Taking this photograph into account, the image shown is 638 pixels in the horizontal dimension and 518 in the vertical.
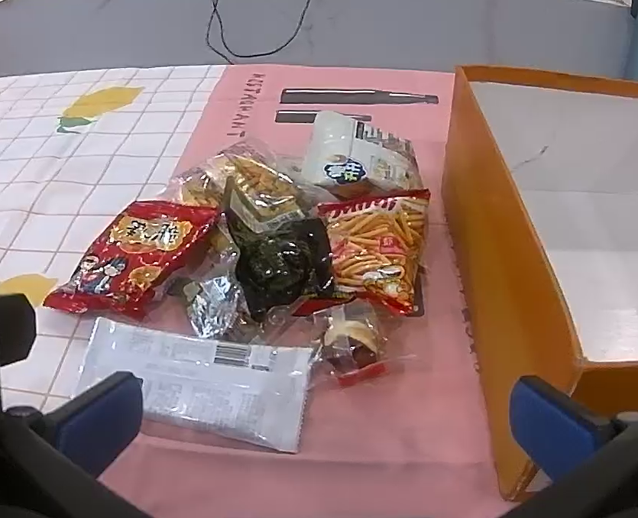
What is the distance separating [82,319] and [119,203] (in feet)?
0.444

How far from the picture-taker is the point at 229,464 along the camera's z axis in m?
0.283

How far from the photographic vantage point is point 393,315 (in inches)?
13.26

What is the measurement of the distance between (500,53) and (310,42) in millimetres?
578

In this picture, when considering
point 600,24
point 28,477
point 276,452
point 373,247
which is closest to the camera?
point 28,477

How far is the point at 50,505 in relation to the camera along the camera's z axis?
0.065m

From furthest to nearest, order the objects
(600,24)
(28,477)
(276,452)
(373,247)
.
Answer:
(600,24), (373,247), (276,452), (28,477)

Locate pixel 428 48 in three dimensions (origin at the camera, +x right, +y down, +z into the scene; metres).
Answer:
(0.325, -0.628, 1.613)

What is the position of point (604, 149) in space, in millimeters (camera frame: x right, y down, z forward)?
(246, -93, 444)

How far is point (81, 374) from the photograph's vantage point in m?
0.318

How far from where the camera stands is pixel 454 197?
1.371 feet

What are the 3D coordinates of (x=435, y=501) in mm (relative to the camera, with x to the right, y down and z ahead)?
(58, 123, 268)

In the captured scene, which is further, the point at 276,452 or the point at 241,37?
the point at 241,37

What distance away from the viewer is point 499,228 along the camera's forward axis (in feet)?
0.970

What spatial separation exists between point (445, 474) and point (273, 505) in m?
0.090

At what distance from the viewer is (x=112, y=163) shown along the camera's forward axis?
524 millimetres

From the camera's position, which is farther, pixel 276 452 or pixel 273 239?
pixel 273 239

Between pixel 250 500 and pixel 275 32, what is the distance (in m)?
1.576

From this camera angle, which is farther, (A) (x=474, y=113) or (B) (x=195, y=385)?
(A) (x=474, y=113)

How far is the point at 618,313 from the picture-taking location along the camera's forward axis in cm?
36.3

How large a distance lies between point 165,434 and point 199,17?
1578mm

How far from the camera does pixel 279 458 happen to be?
288 mm

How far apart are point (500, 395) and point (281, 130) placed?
36.8 centimetres
